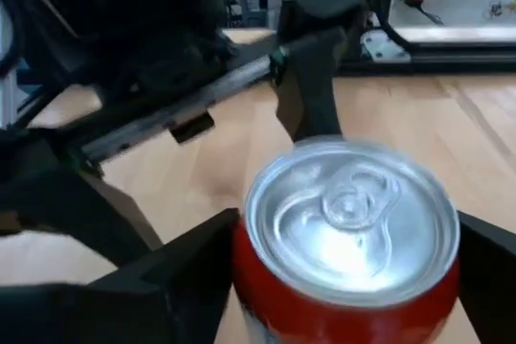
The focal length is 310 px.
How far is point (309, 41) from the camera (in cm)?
13.0
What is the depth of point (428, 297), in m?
0.073
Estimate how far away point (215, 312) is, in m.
0.085
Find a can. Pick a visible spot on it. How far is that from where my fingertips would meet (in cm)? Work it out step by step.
Where the fingertips would meet: pixel (336, 223), depth ≈ 10.9 cm
Can: pixel (346, 266), depth ≈ 7.5 cm
Ahead = object depth - fingertip depth = 7.5 - 10.9 = -3.4 cm
Right of the fingertips ≈ -0.1 cm
Down from the fingertips ≈ 0.5 cm
Distance = √(ahead² + right² + down²) = √((-3.4)² + (-0.1)² + 0.5²) = 3.4 cm
